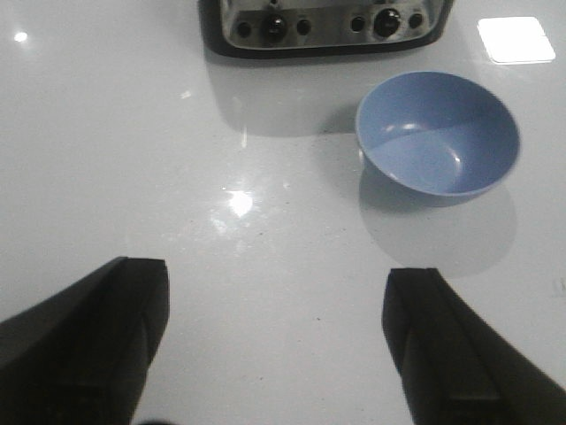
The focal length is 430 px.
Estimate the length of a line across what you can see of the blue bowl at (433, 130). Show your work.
Real span ≈ 13.0 cm
Edges: (372, 90), (503, 177)
Span in the image = √((503 - 372)² + (177 - 90)²) = 157 px
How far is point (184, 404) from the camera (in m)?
0.305
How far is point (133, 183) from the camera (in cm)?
40.2
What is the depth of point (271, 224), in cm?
37.8
